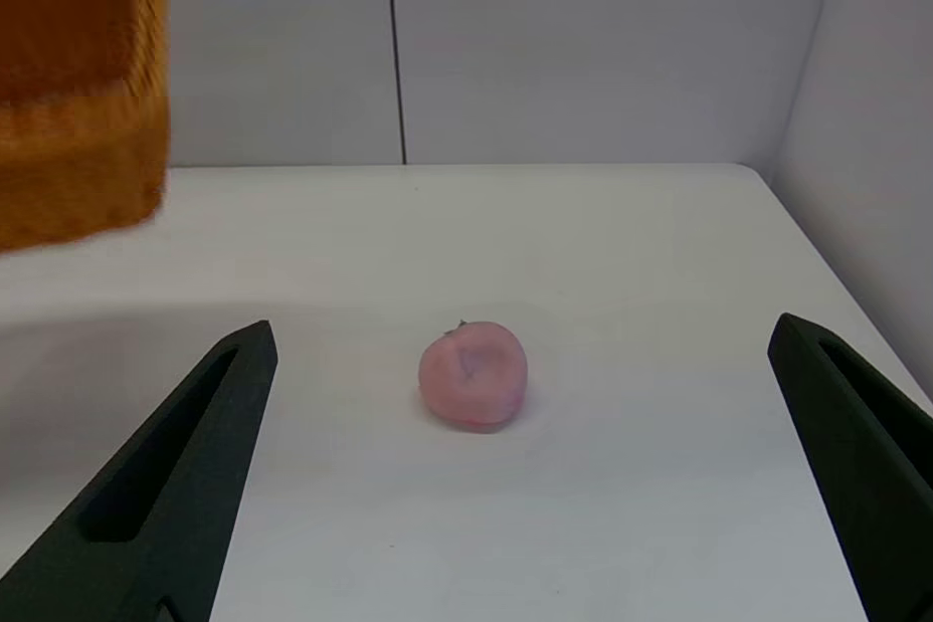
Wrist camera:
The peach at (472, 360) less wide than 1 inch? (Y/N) N.
